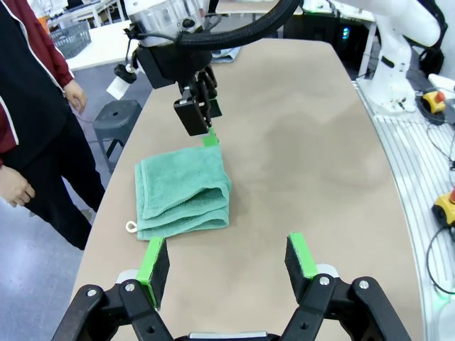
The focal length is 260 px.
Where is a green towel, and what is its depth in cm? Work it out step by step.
Pixel: (182, 185)
Endpoints: (136, 199), (230, 183)
Size in the image = √((230 − 136)² + (199 − 183)²) = 95 px
Physical size ≈ 17.6 cm
Distance = focal length × physical size ÷ size in the image = 260 × 17.6 ÷ 95 = 48.2 cm
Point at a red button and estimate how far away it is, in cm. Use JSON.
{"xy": [439, 97], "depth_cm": 73.1}
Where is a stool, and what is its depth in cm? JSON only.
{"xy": [114, 123], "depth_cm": 138.2}
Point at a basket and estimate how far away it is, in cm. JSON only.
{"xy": [72, 39], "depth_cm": 99.8}
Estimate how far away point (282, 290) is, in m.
0.36
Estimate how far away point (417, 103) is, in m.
0.81
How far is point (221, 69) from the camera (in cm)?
75.7
